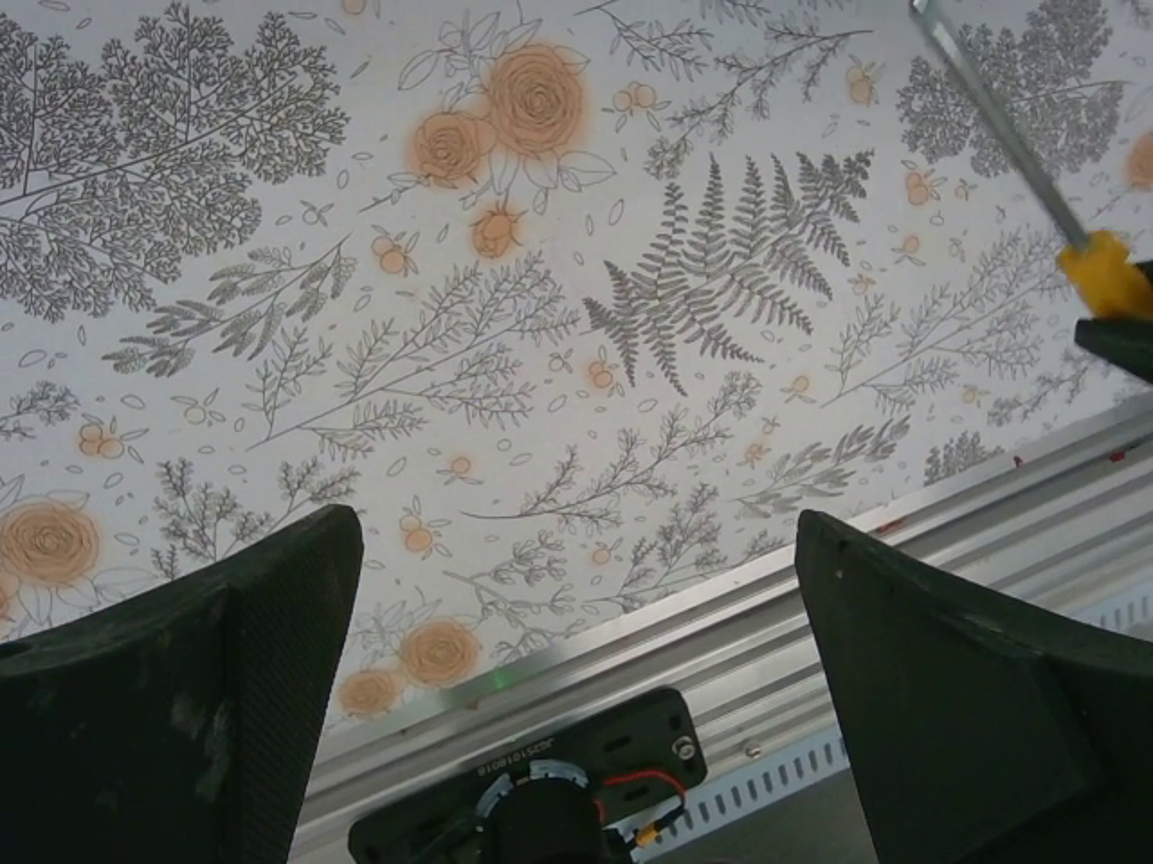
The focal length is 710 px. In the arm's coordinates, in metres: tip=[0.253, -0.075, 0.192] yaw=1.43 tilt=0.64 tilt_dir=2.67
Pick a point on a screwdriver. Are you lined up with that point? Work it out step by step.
Screwdriver: pixel (1114, 288)
Spot straight below the gripper: (486, 368)
Gap right in the image ≈ 0.174 m
Gap up in the image ≈ 0.043 m
Image right, in the arm's axes = (cos(yaw), sin(yaw)) = (cos(1.43), sin(1.43)) = (0.140, 0.990)
Image up, in the arm's axes = (-sin(yaw), cos(yaw)) = (-0.990, 0.140)
Move = gap right × image right + gap up × image up = 0.174 × (0.140, 0.990) + 0.043 × (-0.990, 0.140) = (-0.018, 0.178) m
Target = tip + move = (0.253, -0.075) + (-0.018, 0.178) = (0.235, 0.103) m
Distance to move = √((-0.018)² + 0.178²) = 0.179 m
Lined up (within 0.02 m)? 0.179 ≥ 0.02, so no
